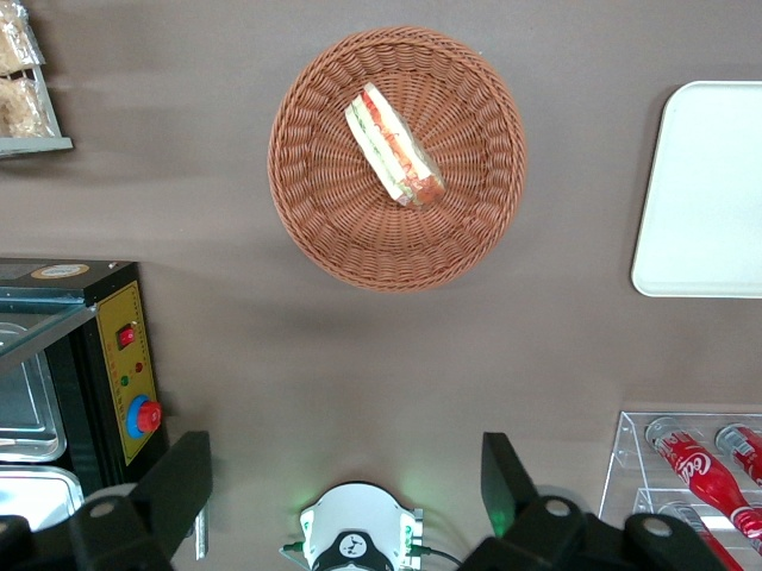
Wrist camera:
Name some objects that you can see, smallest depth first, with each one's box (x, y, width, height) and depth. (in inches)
1. wrapped sandwich: [345, 83, 99, 125], 17.9 in
2. gray rack: [0, 65, 73, 93], 19.6 in
3. black toaster oven: [0, 258, 169, 257], 21.7 in
4. round wicker basket: [268, 27, 257, 264], 22.9 in
5. red soda bottle: [645, 416, 117, 123], 22.9 in
6. white tray: [632, 81, 130, 216], 23.3 in
7. clear plastic bin: [599, 412, 163, 158], 28.7 in

